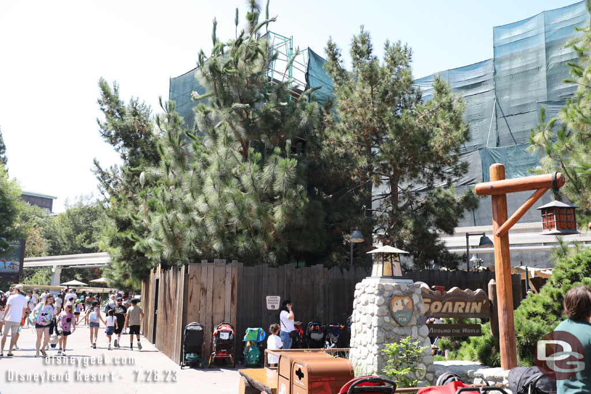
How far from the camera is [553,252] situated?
1165 cm

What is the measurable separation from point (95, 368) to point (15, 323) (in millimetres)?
3083

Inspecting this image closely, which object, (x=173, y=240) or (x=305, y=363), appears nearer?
(x=305, y=363)

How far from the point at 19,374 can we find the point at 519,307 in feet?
33.5

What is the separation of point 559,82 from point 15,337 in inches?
1049

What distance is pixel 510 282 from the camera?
8.74m

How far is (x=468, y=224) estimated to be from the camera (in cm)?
2911

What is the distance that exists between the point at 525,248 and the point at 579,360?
2416cm

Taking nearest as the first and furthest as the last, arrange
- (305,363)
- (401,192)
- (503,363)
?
(305,363), (503,363), (401,192)

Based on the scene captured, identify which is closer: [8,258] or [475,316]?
[475,316]

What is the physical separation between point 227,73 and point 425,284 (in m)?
8.27

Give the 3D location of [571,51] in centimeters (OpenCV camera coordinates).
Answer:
(1410, -744, 2442)

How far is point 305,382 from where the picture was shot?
5543 mm

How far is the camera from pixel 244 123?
1438 cm

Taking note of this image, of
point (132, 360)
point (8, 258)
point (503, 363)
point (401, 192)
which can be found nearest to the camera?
point (503, 363)

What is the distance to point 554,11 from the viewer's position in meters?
25.5

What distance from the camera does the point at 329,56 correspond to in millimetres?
15609

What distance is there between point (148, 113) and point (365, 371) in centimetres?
1762

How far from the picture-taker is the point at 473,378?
859 centimetres

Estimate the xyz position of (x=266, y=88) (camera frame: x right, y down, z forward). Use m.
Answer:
(-0.89, -3.39, 14.92)

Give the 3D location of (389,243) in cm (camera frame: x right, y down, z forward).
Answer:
(274, 137, 1397)

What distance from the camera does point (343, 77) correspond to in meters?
15.6

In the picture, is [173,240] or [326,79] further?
[326,79]
